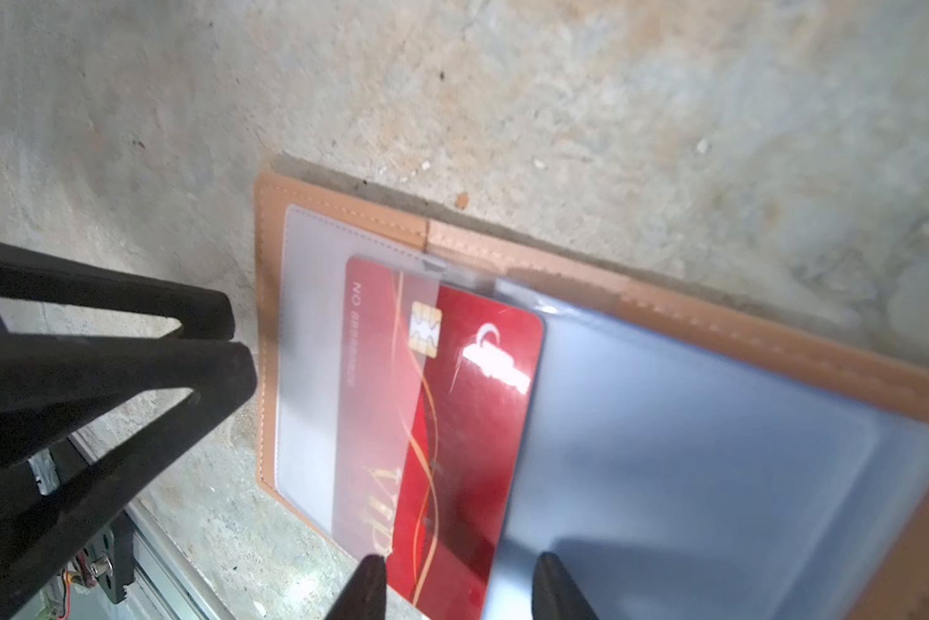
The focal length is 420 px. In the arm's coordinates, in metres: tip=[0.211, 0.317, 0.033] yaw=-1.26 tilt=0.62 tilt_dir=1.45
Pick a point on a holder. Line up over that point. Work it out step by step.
Holder: at (341, 208)
Where the gripper would land: (471, 550)
Error right in the picture ≈ -0.043 m
Error up in the picture ≈ 0.077 m
Picture right, in the arm's axes = (cos(yaw), sin(yaw)) = (cos(-1.26), sin(-1.26)) = (0.306, -0.952)
Picture up, in the arm's axes = (-sin(yaw), cos(yaw)) = (0.952, 0.306)
Move = error right * picture right + error up * picture up = -0.043 * (0.306, -0.952) + 0.077 * (0.952, 0.306) = (0.060, 0.064) m
Target = tip + move = (0.211, 0.317) + (0.060, 0.064) = (0.271, 0.381) m
Distance to move = sqrt(0.060^2 + 0.064^2) = 0.088 m
Lined up to begin with (within 0.02 m)? 0.088 >= 0.02, so no
